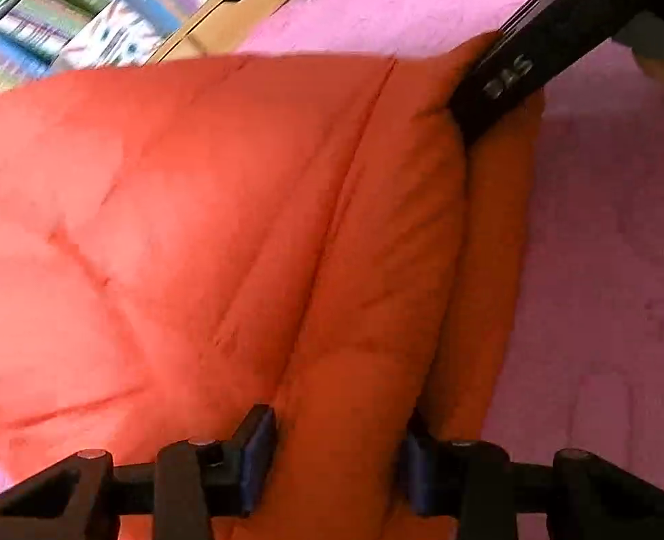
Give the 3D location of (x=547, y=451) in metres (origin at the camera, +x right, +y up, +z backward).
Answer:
(0.061, -0.050, -0.127)

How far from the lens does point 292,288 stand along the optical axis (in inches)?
6.12

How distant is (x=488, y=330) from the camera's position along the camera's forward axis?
15.3 cm

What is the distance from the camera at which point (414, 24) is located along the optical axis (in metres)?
0.37

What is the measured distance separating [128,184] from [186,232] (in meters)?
0.04

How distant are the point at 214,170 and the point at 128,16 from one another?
514mm

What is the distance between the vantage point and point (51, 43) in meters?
0.54

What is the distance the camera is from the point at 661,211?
150 mm

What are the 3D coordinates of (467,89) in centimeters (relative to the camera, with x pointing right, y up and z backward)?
(4.3, 5.9, -15.4)

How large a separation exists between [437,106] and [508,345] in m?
0.08

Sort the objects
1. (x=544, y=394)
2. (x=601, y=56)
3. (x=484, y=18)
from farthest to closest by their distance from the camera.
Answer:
(x=484, y=18) > (x=601, y=56) > (x=544, y=394)

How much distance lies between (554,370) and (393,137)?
0.09 metres

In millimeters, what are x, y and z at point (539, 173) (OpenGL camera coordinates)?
(85, 41, -196)

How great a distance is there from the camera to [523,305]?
6.43 inches

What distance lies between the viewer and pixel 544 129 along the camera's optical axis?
8.29 inches

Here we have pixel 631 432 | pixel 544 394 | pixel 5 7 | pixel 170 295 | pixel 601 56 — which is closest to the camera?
pixel 631 432

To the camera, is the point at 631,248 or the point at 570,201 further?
the point at 570,201

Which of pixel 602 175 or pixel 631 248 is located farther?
pixel 602 175

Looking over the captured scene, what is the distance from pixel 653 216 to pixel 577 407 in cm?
7.4

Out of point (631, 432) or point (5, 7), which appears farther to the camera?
point (5, 7)

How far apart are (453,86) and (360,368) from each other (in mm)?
98

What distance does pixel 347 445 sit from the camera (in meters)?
0.12

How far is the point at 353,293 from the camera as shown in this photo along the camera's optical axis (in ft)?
0.47
